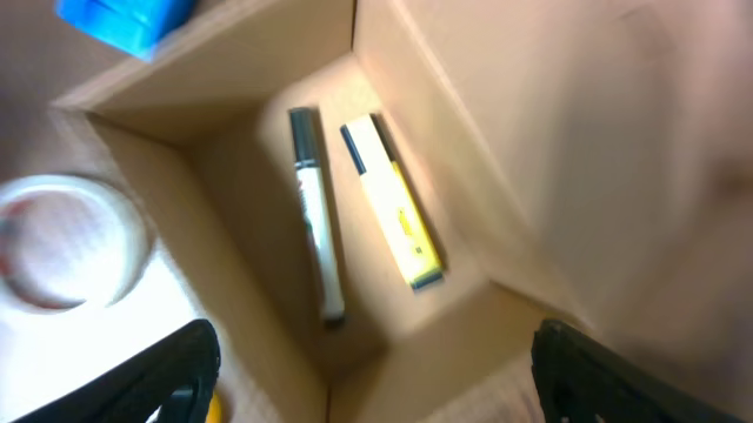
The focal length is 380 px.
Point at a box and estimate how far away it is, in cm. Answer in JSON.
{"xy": [179, 118], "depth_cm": 20.1}
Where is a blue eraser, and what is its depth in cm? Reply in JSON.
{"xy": [130, 24], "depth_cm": 23.4}
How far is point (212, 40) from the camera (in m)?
0.15
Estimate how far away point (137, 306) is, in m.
0.24
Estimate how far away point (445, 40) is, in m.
0.16
